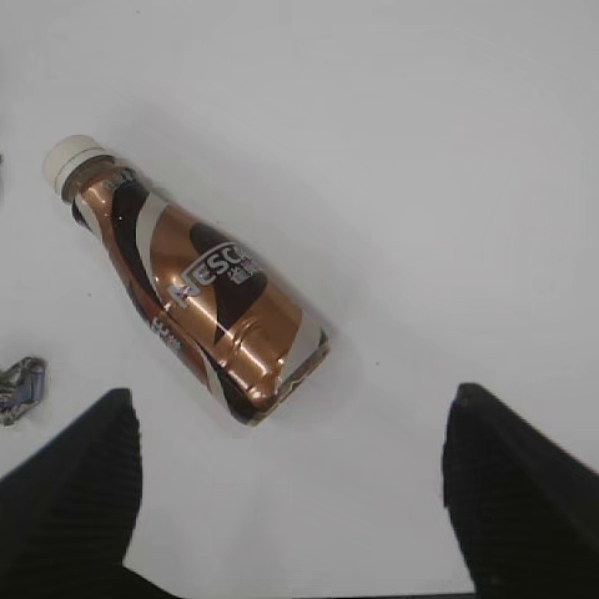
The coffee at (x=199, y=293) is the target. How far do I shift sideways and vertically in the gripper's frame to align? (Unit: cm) Aligning the claw with the coffee at (x=199, y=293) in the gripper frame takes 3.7 centimeters to the left and 4.4 centimeters down.
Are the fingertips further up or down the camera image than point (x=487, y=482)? The fingertips are further up in the camera image.
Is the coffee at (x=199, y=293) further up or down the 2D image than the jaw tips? The coffee at (x=199, y=293) is further up in the 2D image.
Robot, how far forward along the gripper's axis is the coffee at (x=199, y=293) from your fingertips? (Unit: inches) Close to 5.6 inches.
